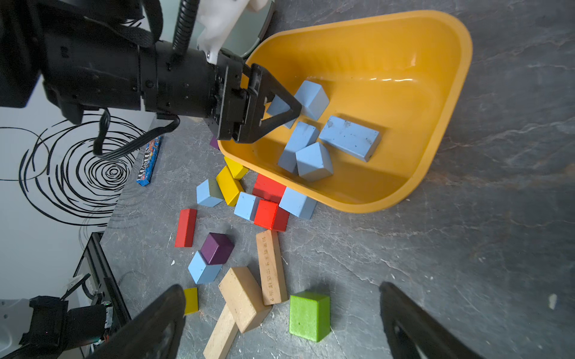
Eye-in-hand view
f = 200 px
Operator: Does the green cube lie on the left-hand or right-hand side of the gripper?
Robot: right
Operator: What's the camera's distance to the green cube?
Robot: 0.177 meters
Operator: How far must I push the gripper forward so the fingertips line up with the blue building block at (354, 138)?
Robot: 0.146 meters
Operator: In gripper-forward terms, how far away is the yellow tub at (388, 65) from the tips?
Robot: 0.178 meters
Operator: Need the left-right offset of the yellow block at (230, 187) wrt the fingertips.
Robot: left 0.079 meters
Operator: How far ahead along the tool axis is the yellow block at (230, 187) from the TCP?
Robot: 0.206 meters
Operator: Determine the left-right offset of the yellow tub from the fingertips.
Robot: right 0.111 meters
Operator: Give me the side offset to the blue building block at (354, 138), measured from the fingertips.
Robot: right 0.076 meters
